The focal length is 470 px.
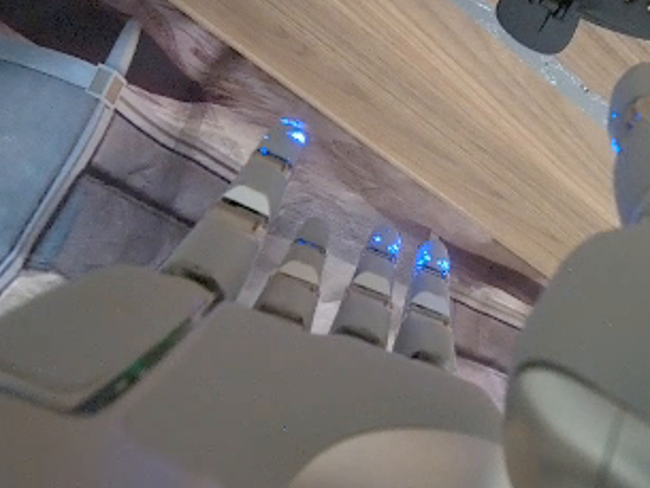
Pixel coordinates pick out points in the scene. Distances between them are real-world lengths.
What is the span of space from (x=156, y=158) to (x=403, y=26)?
28.1cm

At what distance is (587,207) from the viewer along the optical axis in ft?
1.301

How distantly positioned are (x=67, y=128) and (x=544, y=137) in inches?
16.22

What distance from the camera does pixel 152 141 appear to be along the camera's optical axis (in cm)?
49.8

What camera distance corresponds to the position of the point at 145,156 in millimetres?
495

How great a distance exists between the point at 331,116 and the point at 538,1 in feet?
1.089

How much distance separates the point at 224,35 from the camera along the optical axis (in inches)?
19.40

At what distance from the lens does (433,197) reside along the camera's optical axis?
53.8cm

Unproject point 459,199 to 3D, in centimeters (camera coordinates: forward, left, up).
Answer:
(52.2, -15.5, 4.7)

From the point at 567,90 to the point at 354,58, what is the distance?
18.2 centimetres

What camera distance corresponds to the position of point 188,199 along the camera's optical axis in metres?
0.480

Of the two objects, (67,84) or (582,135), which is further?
(67,84)

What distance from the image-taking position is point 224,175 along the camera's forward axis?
48.3cm

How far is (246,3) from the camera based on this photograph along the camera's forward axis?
1.391 feet

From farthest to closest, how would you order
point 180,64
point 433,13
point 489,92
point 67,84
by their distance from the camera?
point 180,64 → point 67,84 → point 489,92 → point 433,13

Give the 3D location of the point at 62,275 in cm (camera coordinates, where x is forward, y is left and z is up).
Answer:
(47.1, 23.1, -2.5)

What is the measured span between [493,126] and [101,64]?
35.5cm

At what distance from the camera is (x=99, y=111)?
47.2 cm

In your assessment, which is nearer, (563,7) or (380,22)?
(563,7)

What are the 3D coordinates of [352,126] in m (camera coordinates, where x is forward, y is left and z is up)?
(0.511, -0.033, 0.118)

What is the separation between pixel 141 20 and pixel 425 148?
296mm

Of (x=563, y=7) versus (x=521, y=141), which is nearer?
(x=563, y=7)

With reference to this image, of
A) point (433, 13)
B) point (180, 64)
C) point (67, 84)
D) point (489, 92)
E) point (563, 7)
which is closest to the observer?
point (563, 7)
